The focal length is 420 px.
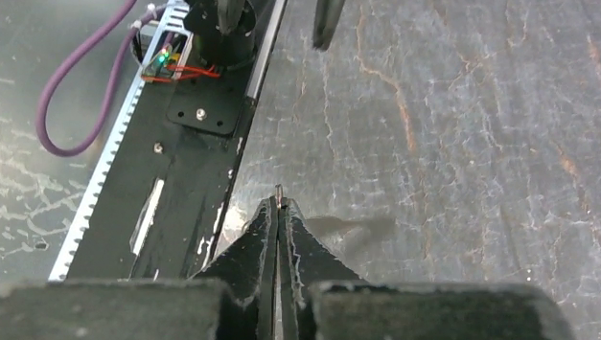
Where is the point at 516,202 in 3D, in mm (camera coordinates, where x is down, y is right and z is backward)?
(32, 215, -422)

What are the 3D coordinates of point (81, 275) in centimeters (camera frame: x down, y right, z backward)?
(9.1, -18.9, -35.1)

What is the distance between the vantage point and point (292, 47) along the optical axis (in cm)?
46.0

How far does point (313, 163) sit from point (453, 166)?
14.4 cm

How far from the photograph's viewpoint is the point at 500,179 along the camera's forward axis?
0.429m

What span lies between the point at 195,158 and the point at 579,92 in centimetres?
43.3

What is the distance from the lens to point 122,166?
15.23 inches

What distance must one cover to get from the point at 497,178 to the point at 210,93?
1.001ft

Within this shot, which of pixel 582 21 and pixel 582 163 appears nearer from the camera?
pixel 582 163

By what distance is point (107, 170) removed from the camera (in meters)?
0.385

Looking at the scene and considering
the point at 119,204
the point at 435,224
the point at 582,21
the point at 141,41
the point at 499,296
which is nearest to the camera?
the point at 499,296

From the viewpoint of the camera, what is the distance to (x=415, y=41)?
0.480 m

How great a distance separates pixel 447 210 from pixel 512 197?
7.1 centimetres

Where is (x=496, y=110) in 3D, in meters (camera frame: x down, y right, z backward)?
(-0.065, 0.213, -0.458)

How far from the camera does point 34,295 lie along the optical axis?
3.3 cm

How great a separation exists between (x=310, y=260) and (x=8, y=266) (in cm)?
36.6

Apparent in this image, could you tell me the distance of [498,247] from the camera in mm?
403

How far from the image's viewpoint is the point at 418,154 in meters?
0.429

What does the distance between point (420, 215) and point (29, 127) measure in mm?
391

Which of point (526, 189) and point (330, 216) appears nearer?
point (330, 216)

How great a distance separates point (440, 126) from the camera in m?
0.443

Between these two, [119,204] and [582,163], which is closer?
[119,204]

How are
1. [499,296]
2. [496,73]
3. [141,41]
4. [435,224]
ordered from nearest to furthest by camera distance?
[499,296] → [435,224] → [141,41] → [496,73]
